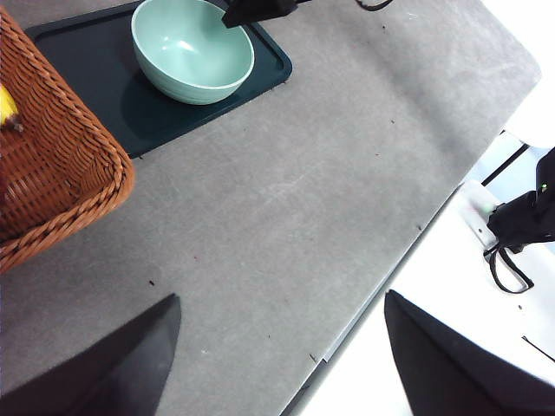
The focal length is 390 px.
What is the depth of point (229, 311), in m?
0.349
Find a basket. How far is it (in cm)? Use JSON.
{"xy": [66, 171], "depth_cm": 32.8}
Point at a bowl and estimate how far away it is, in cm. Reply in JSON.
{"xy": [197, 60], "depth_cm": 45.1}
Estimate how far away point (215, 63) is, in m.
0.449
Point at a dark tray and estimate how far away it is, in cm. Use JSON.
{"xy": [89, 47], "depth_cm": 40.4}
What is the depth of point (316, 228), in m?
0.425
